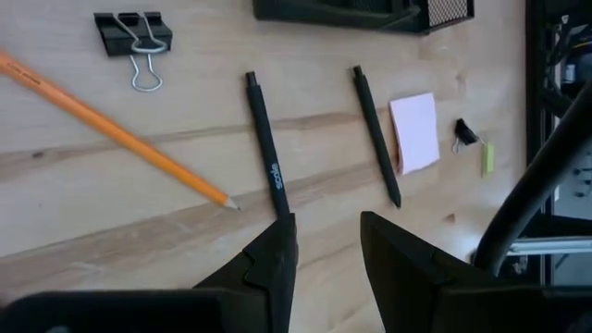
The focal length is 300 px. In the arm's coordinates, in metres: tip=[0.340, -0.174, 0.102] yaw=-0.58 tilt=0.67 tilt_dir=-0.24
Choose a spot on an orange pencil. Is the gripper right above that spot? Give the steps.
Orange pencil: at (31, 80)
Where the gripper would land: (214, 180)
Gap right in the picture ≈ -0.086 m
Gap up in the picture ≈ 0.057 m
Picture right, in the arm's axes = (cos(yaw), sin(yaw)) = (cos(-0.58), sin(-0.58)) = (0.836, -0.548)
Picture up, in the arm's axes = (-sin(yaw), cos(yaw)) = (0.548, 0.836)
Move = gap right × picture right + gap up × picture up = -0.086 × (0.836, -0.548) + 0.057 × (0.548, 0.836) = (-0.041, 0.095) m
New position = tip + move = (0.340, -0.174) + (-0.041, 0.095) = (0.299, -0.079) m
Distance to move = √((-0.041)² + 0.095²) = 0.103 m
Lined up (within 0.02 m)? 0.103 ≥ 0.02, so no
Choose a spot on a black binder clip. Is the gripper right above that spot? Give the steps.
Black binder clip: at (467, 138)
Where the gripper would land: (214, 180)
Gap right in the picture ≈ 0.320 m
Gap up in the picture ≈ 0.019 m
Picture right, in the arm's axes = (cos(yaw), sin(yaw)) = (cos(-0.58), sin(-0.58)) = (0.836, -0.548)
Picture up, in the arm's axes = (-sin(yaw), cos(yaw)) = (0.548, 0.836)
Move = gap right × picture right + gap up × picture up = 0.320 × (0.836, -0.548) + 0.019 × (0.548, 0.836) = (0.278, -0.159) m
New position = tip + move = (0.340, -0.174) + (0.278, -0.159) = (0.618, -0.333) m
Distance to move = √(0.278² + (-0.159)²) = 0.320 m
Lined up (within 0.02 m)? 0.320 ≥ 0.02, so no
